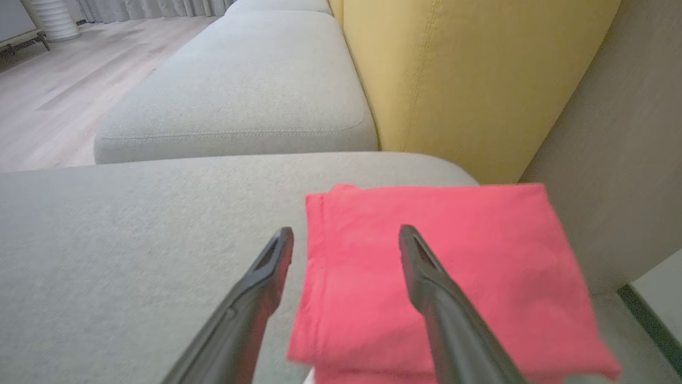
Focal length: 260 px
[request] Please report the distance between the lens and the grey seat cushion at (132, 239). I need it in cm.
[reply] 23.6
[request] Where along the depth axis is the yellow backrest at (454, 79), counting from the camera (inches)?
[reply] 15.9
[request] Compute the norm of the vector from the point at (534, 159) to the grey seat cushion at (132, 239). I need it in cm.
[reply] 65.3
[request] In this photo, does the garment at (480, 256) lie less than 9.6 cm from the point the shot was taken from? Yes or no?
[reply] No.
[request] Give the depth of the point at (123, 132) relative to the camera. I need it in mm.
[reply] 473
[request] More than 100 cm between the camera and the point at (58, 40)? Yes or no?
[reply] Yes.
